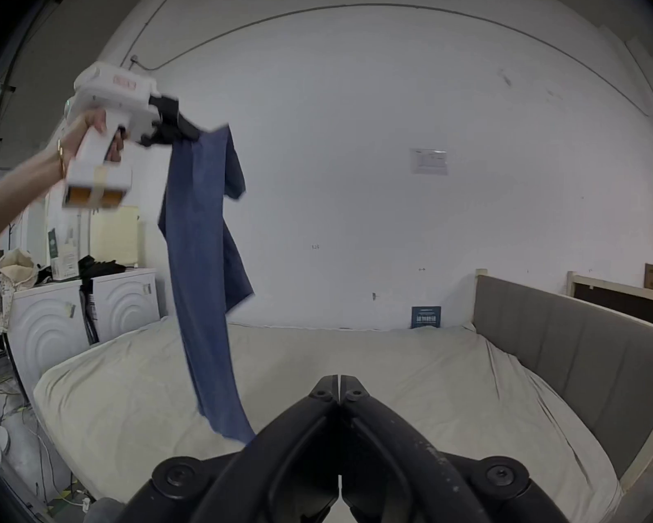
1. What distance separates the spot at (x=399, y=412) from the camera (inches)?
Estimated at 19.9 in.
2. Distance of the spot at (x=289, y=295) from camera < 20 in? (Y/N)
N
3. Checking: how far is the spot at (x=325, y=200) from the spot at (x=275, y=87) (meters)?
Roughly 0.949 m.
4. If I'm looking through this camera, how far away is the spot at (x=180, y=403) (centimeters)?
Around 51.4 cm.
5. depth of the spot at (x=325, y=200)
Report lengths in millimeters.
The depth is 1308 mm.
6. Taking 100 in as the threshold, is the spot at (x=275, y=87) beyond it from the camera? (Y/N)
N
